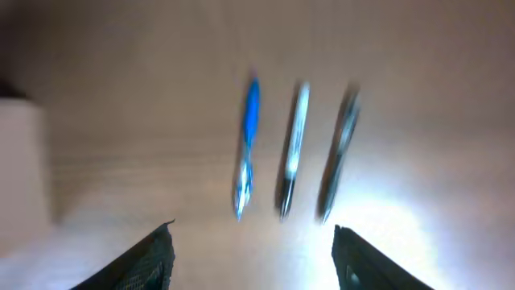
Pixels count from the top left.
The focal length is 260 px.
Question for the scene: gripper goes 10 inches ahead in its facing direction — is the silver-and-black pen seen at (294,149) still beyond it?
[A] No
[B] Yes
-> A
hmm, the dark pen seen at (339,153)... left of my hand or right?
[A] right
[B] left
-> A
Would you say the silver-and-black pen seen at (294,149) is left or right of the gripper?
[A] left
[B] right
-> B
how far is the blue pen seen at (248,145) in front of gripper along the direction its pointing
[A] 19 inches
[B] 8 inches
[C] 12 inches
-> B
Are the gripper and the blue pen seen at (248,145) aligned to within 0.92 inches?
[A] No
[B] Yes
-> A
